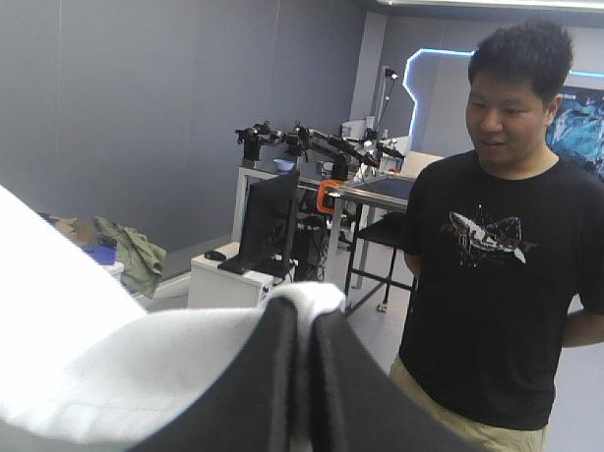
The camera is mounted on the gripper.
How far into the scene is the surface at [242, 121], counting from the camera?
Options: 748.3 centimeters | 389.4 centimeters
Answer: 389.4 centimeters
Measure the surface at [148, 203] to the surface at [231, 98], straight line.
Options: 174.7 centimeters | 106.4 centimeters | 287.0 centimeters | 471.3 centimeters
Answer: 106.4 centimeters
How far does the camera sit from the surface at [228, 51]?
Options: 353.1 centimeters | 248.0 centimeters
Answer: 353.1 centimeters
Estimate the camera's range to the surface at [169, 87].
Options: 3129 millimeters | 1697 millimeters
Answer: 3129 millimeters
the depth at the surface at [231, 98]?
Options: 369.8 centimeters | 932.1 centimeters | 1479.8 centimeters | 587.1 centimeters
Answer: 369.8 centimeters
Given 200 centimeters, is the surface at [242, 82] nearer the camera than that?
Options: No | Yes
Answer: No
